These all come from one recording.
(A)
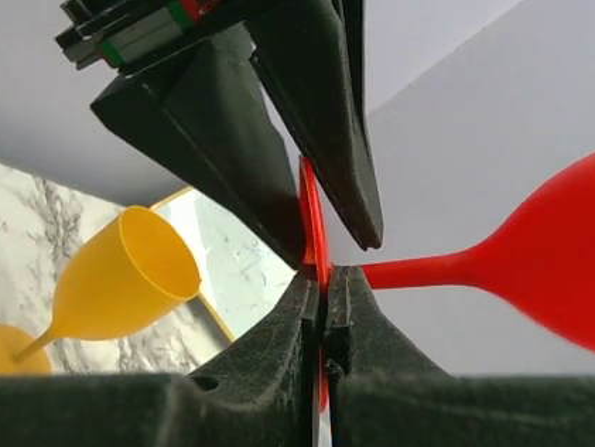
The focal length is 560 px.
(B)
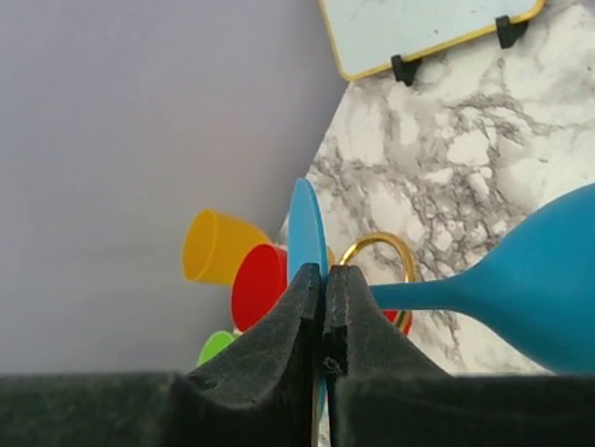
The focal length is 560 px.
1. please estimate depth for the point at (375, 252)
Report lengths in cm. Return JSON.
{"answer_cm": 64.0}
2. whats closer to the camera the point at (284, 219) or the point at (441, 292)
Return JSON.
{"answer": "point at (441, 292)"}
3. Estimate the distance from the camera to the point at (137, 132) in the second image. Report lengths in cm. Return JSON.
{"answer_cm": 72.2}
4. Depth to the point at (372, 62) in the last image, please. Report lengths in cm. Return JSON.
{"answer_cm": 67.7}
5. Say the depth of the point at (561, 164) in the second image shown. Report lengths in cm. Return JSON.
{"answer_cm": 46.5}
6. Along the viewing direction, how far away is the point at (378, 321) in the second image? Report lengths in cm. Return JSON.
{"answer_cm": 10.1}
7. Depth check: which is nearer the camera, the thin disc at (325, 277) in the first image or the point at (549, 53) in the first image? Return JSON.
{"answer": "thin disc at (325, 277) in the first image"}
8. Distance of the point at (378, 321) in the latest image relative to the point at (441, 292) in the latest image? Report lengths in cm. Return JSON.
{"answer_cm": 8.2}
